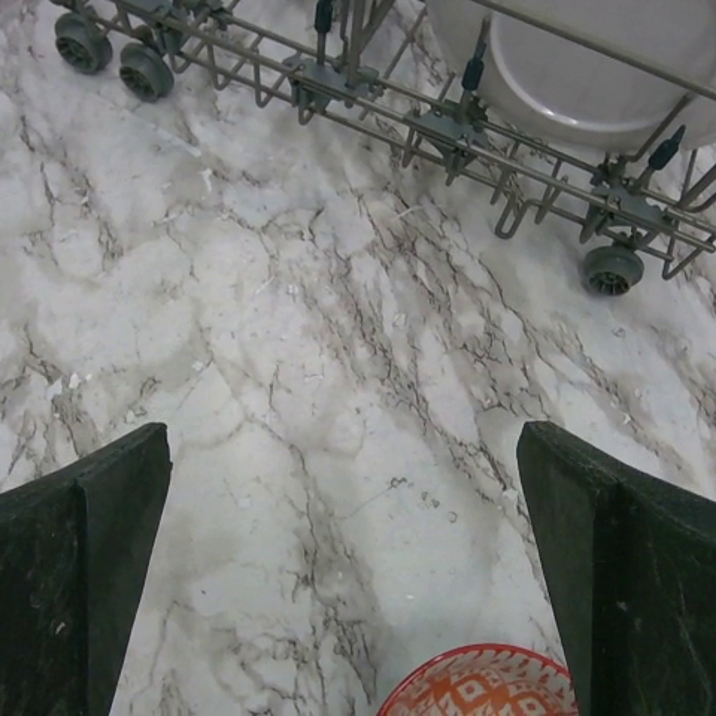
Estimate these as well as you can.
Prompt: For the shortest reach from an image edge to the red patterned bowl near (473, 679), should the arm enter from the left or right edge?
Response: right

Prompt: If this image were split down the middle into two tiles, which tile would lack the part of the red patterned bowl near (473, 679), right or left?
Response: left

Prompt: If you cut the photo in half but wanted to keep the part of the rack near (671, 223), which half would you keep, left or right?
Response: right

